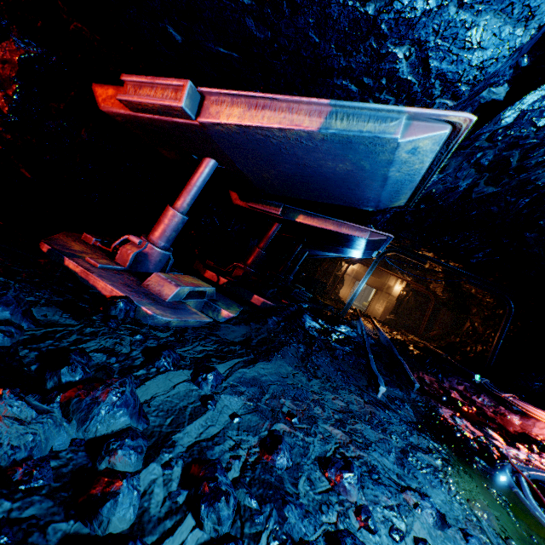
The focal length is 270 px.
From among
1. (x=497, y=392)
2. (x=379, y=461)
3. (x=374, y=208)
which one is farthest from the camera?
(x=497, y=392)

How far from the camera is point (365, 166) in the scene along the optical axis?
2.26 metres

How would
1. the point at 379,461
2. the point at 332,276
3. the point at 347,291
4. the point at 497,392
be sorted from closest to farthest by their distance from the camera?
the point at 379,461 < the point at 497,392 < the point at 332,276 < the point at 347,291

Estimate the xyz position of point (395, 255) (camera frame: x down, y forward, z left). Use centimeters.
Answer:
(-124, 1938, -875)

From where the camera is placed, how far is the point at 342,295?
23516mm

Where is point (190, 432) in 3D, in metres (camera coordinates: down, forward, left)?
(0.82, 1.40, 0.42)

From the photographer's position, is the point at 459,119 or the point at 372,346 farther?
the point at 372,346

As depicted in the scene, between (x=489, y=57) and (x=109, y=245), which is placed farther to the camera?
(x=109, y=245)

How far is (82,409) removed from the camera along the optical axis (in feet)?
3.65

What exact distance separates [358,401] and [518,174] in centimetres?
326

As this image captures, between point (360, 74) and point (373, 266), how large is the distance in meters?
10.1

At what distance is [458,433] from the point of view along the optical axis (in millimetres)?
3570

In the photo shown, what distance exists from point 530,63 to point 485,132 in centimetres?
106

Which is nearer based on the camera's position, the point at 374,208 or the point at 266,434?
the point at 266,434

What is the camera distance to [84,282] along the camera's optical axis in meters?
2.38

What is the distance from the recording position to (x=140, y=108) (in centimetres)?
230

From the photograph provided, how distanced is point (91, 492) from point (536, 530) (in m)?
3.43

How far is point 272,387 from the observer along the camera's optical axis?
7.55 ft

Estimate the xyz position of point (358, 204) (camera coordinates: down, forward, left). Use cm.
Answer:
(-81, 328, -104)

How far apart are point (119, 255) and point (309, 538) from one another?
9.31ft

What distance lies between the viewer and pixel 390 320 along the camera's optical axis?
71.2 feet

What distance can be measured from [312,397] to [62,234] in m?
3.21

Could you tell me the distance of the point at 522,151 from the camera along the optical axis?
3.10m
